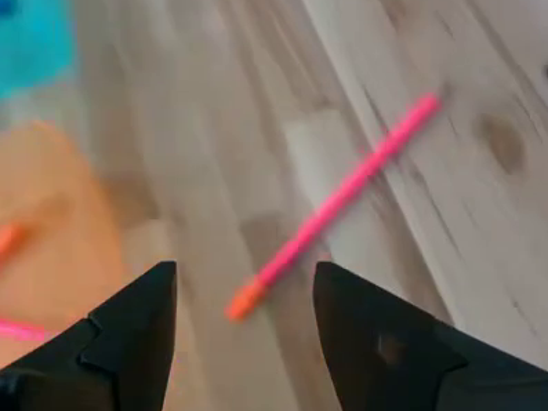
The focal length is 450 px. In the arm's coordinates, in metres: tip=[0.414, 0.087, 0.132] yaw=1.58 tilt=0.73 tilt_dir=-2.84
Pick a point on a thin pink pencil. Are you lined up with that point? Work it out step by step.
Thin pink pencil: pixel (247, 298)
Where the gripper would land, going straight down: (300, 328)
Offset right in the image ≈ -0.027 m
Offset up in the image ≈ 0.016 m
Image right, in the arm's axes = (cos(yaw), sin(yaw)) = (cos(1.58), sin(1.58)) = (-0.009, 1.000)
Image up, in the arm's axes = (-sin(yaw), cos(yaw)) = (-1.000, -0.009)
Move = offset right × image right + offset up × image up = -0.027 × (-0.009, 1.000) + 0.016 × (-1.000, -0.009) = (-0.016, -0.027) m
New position = tip + move = (0.414, 0.087) + (-0.016, -0.027) = (0.398, 0.060) m
Distance to move = √((-0.016)² + (-0.027)²) = 0.031 m
Lined up (within 0.02 m)? 0.031 ≥ 0.02, so no
